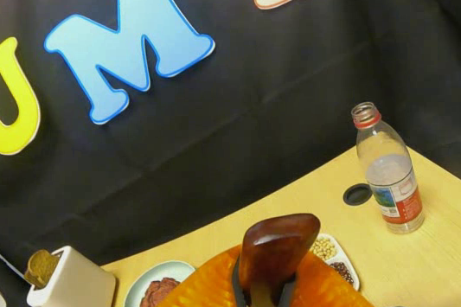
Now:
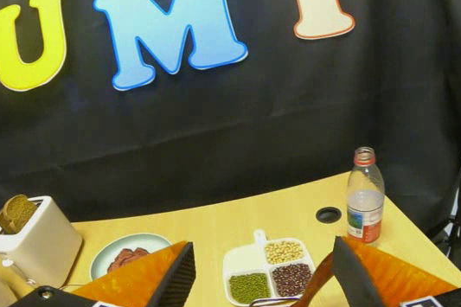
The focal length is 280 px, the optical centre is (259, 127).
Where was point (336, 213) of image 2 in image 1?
[366, 190]
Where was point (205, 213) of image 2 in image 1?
[225, 225]
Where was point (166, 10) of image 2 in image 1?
[115, 29]
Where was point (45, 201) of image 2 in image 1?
[65, 251]
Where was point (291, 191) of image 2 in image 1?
[310, 178]
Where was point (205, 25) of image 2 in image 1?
[160, 30]
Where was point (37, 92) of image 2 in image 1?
[29, 150]
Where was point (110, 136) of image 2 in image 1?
[110, 170]
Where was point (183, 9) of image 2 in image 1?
[132, 21]
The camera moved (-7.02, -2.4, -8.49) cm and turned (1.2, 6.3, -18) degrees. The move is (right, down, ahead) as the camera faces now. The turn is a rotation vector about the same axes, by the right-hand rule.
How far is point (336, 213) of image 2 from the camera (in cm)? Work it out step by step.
Match in image 1: (366, 190)
Lens distortion: too large to triangulate
Estimated depth ≈ 54.5 cm
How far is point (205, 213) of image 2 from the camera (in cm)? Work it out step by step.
Match in image 1: (225, 225)
Lens distortion: too large to triangulate
Estimated depth ≈ 64.1 cm
